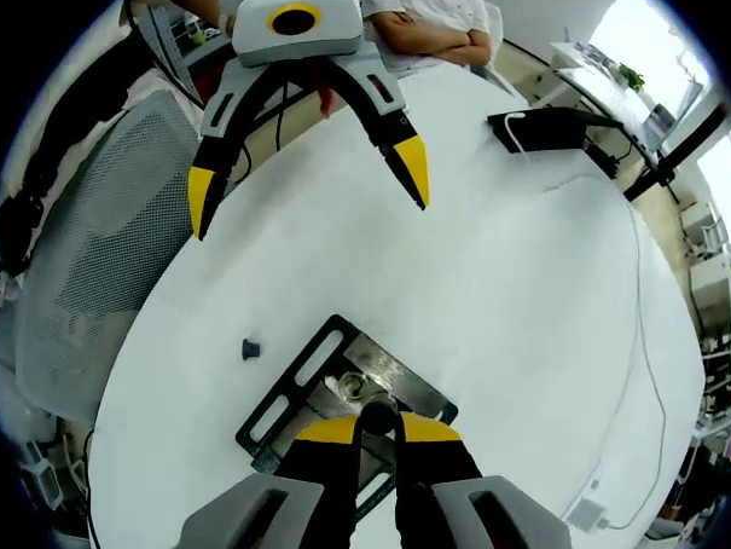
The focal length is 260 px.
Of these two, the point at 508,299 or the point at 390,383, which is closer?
the point at 390,383

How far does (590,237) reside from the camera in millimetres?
250

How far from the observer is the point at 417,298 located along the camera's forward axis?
219 millimetres

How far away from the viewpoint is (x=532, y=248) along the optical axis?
0.784ft

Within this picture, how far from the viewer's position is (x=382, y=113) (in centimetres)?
14.0

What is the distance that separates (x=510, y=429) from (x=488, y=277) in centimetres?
15.1

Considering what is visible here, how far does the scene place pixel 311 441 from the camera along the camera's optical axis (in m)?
0.072

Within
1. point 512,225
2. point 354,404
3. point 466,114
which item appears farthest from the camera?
point 466,114

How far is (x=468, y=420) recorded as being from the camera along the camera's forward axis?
185mm

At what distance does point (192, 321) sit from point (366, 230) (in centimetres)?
19.3

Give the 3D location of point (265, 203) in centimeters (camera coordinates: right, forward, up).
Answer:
(-10.5, 24.8, 7.5)

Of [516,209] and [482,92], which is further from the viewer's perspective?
[482,92]

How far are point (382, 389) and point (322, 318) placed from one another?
0.084m

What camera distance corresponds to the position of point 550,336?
209mm

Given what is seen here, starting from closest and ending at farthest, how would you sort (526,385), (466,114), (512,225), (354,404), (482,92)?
1. (354,404)
2. (526,385)
3. (512,225)
4. (466,114)
5. (482,92)

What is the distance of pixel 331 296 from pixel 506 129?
322mm

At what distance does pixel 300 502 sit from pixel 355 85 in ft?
0.664

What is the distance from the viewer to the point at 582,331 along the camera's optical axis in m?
0.210

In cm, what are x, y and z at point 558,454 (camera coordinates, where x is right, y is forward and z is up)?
(21.3, 16.7, -19.1)

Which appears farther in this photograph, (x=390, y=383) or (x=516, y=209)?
(x=516, y=209)

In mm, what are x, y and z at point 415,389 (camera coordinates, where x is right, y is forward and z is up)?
(33, 155, -76)

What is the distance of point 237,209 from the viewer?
0.806 ft

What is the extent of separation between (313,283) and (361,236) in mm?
62
